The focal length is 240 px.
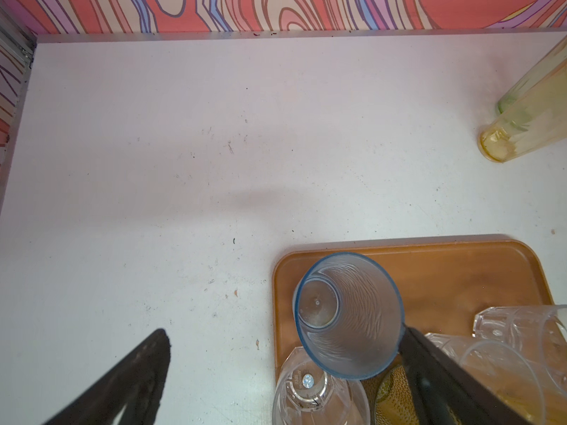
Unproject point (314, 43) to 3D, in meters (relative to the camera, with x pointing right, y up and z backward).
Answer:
(0.057, 0.292, -0.436)

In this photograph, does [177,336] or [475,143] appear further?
[475,143]

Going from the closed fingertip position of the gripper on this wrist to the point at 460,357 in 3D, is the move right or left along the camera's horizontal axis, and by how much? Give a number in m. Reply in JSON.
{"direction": "right", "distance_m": 0.164}

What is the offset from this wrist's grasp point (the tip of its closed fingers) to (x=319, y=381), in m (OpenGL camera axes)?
(0.042, -0.137, -0.189)

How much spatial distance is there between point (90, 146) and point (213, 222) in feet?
0.71

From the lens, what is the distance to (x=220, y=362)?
0.950 ft

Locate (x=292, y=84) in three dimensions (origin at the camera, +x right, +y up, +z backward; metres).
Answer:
(0.016, 0.207, -0.407)

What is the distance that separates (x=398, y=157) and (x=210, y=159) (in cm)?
29.6

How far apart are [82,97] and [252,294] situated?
39.1 cm

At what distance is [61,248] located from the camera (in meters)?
0.31

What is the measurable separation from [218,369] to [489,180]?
47.8 centimetres

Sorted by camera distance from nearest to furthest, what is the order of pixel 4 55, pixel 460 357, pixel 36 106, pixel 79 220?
pixel 460 357 → pixel 79 220 → pixel 36 106 → pixel 4 55

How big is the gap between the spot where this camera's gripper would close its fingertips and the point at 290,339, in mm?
224

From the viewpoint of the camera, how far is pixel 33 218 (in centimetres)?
32.0

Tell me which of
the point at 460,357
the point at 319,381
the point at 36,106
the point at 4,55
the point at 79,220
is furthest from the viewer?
the point at 4,55

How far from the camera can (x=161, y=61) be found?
0.40m

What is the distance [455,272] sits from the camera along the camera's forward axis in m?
0.33

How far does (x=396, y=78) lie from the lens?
42.5 centimetres

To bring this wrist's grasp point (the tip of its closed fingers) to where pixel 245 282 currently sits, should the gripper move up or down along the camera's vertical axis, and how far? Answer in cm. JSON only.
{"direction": "down", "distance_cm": 3.7}

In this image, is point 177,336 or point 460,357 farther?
point 177,336

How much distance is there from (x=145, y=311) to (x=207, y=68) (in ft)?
1.20

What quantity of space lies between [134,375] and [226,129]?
0.35 meters

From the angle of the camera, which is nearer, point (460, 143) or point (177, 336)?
point (177, 336)

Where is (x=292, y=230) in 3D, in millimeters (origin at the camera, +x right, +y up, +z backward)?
(13, -23, -338)

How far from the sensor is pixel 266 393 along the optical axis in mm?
284

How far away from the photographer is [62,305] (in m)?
0.29

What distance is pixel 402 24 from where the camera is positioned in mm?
477
